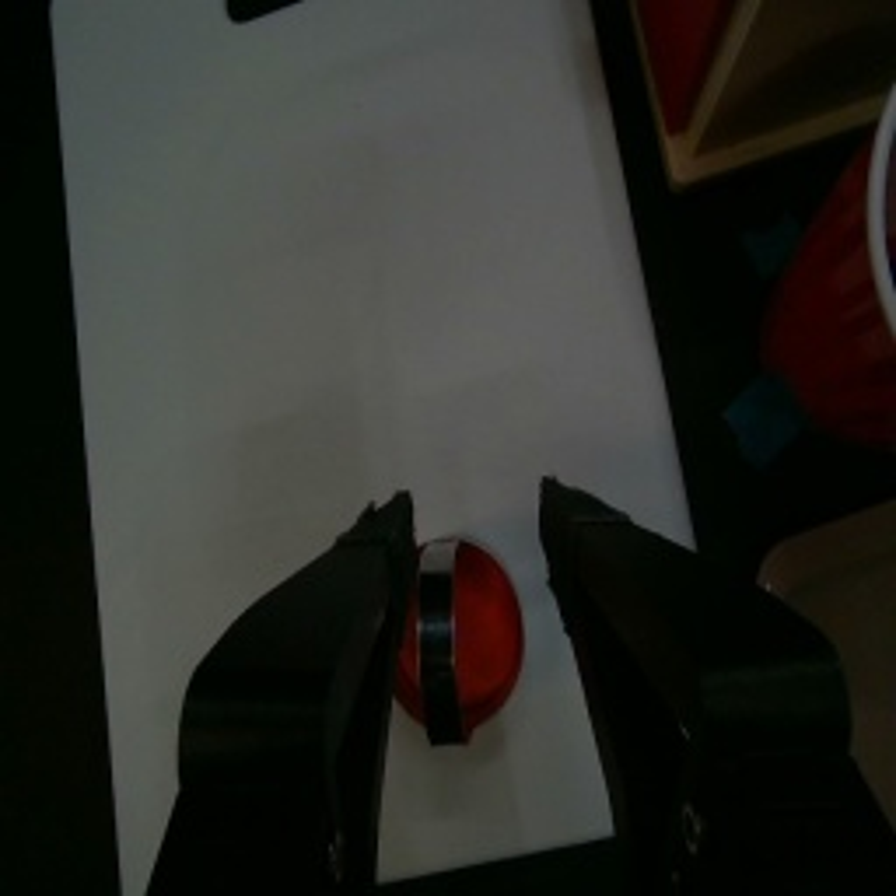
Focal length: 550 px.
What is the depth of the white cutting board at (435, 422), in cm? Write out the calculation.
True size ~ 26.5 cm
Opposite edges: (87, 450), (663, 404)
Size in pixels = sqrt((663 - 87)**2 + (450 - 404)**2) = 578 px
Distance from the camera = focal length * true size / size in pixels = 550 * 26.5 / 578 = 25.2 cm
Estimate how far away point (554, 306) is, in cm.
23.8
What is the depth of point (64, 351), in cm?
26.6
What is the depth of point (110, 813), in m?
0.245
